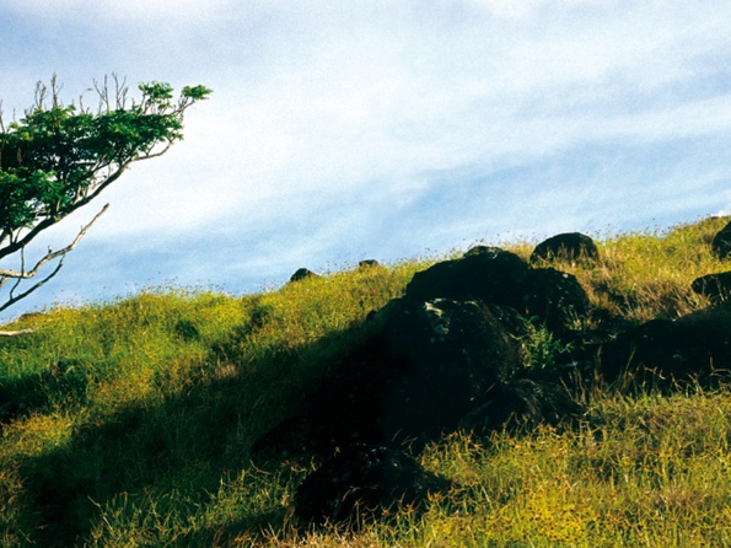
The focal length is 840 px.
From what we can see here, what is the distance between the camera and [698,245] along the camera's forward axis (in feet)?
61.6

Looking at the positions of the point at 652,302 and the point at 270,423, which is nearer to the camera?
the point at 270,423

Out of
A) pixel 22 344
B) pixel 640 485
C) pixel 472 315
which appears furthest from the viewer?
pixel 22 344

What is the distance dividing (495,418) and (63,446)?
20.0 feet

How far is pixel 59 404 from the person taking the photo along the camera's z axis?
13661 millimetres

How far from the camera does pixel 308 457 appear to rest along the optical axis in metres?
10.8

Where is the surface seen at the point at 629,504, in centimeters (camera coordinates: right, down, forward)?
(232, 203, 778)

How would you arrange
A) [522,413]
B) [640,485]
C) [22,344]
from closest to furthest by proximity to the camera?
[640,485]
[522,413]
[22,344]

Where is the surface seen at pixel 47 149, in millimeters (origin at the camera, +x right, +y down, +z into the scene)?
(-6280, -2456, 16169)

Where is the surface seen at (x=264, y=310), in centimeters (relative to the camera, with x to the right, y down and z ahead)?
(-198, 71, 1647)

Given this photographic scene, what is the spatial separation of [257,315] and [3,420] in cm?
501

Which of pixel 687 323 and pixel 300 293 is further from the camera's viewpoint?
pixel 300 293

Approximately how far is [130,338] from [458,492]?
9435 mm

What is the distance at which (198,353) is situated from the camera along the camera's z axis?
14.8 meters

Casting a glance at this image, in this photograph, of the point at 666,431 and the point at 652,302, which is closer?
the point at 666,431

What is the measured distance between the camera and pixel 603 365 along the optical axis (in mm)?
12015

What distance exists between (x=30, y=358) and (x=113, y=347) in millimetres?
1652

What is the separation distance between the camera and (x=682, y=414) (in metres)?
10.1

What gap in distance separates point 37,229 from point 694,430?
12.0m

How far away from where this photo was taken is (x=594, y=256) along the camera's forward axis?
1665 cm

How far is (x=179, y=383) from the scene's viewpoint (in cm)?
1350

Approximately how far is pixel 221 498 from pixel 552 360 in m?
5.48

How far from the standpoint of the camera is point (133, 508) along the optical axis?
9497 millimetres
